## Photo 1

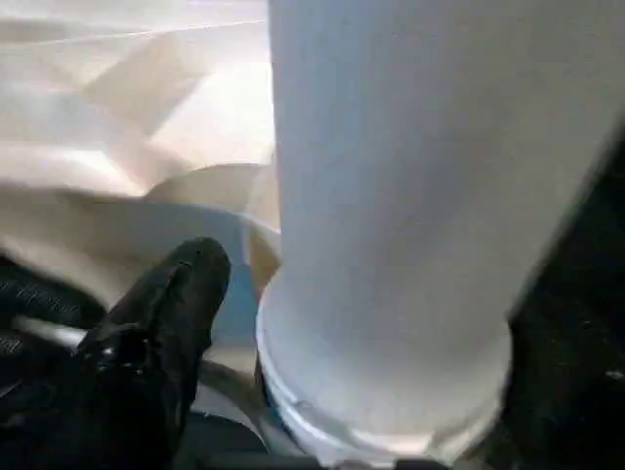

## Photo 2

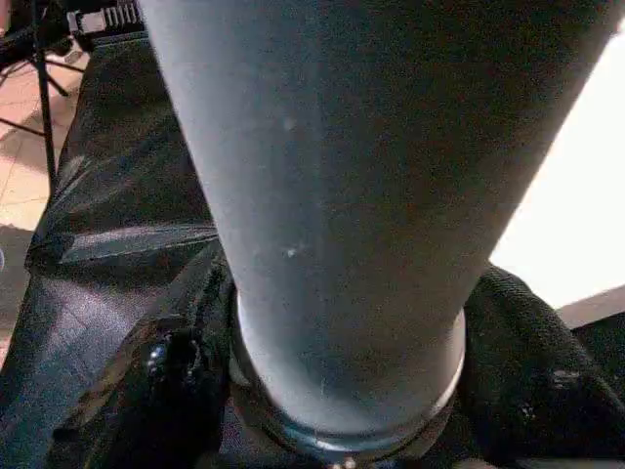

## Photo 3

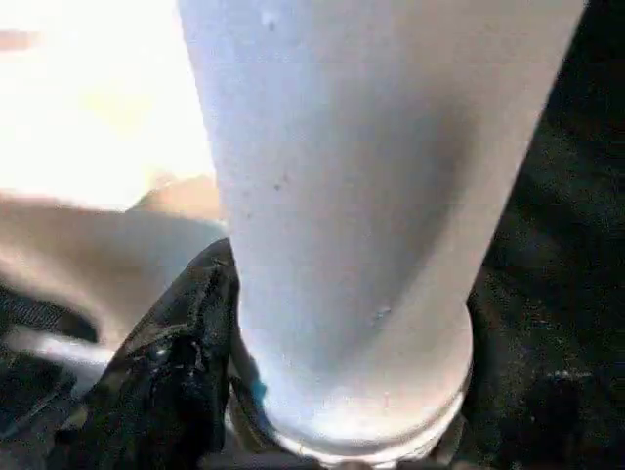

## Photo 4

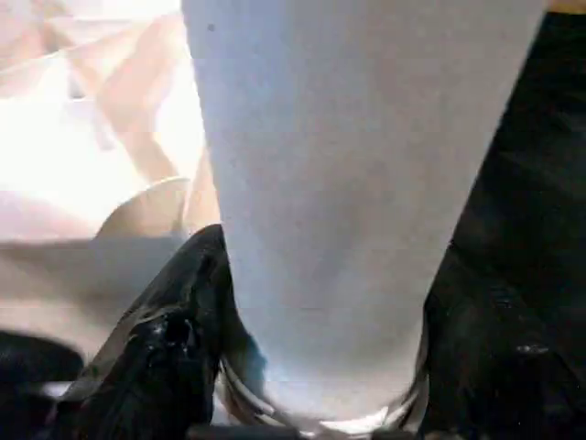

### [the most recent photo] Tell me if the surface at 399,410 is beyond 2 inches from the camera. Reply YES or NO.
YES

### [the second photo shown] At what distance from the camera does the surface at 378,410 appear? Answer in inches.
The surface at 378,410 sits about 3.1 inches away.

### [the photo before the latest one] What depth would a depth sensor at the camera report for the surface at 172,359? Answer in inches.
Somewhere near 2.7 inches.

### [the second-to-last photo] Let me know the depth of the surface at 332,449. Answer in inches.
About 3.1 inches.

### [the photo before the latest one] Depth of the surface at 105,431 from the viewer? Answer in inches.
Roughly 2.3 inches.

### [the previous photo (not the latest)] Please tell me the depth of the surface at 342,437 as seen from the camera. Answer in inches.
Looks like 3.1 inches.

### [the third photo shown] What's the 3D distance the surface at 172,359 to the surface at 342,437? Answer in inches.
Looks like 1.5 inches.

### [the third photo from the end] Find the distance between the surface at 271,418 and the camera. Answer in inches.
It's roughly 3.3 inches from the lens.

